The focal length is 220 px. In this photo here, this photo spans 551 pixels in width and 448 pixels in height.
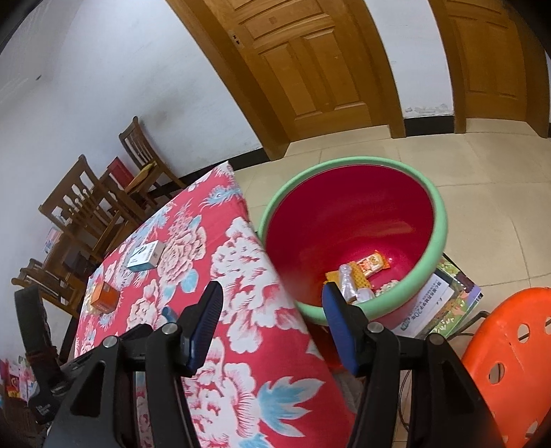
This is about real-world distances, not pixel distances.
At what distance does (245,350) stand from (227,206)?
0.23 m

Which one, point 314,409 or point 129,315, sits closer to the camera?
point 314,409

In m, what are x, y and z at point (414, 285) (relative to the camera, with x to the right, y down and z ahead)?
(0.122, 0.053, 0.156)

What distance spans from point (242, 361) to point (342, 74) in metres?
1.51

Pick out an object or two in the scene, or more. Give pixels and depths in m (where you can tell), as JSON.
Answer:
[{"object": "green-rimmed red basin", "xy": [441, 222], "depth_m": 0.167}, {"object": "orange perforated stool", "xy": [515, 349]}, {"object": "orange wrapper", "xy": [372, 263], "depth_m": 0.423}]

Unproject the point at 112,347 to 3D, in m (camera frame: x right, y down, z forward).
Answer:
(-0.062, 0.046, 0.055)

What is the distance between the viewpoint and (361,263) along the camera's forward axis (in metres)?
0.43

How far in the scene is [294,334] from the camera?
165 millimetres

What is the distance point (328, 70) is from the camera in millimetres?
1116

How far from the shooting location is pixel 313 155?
1.39 meters

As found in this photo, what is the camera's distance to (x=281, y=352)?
0.16 metres

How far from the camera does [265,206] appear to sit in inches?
50.14

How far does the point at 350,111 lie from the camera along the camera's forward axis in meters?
1.29

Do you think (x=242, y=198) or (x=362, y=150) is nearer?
(x=242, y=198)

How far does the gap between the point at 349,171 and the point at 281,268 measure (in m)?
0.18

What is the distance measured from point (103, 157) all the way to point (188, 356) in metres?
3.00

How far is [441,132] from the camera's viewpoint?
96.1cm

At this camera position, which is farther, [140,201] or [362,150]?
[140,201]
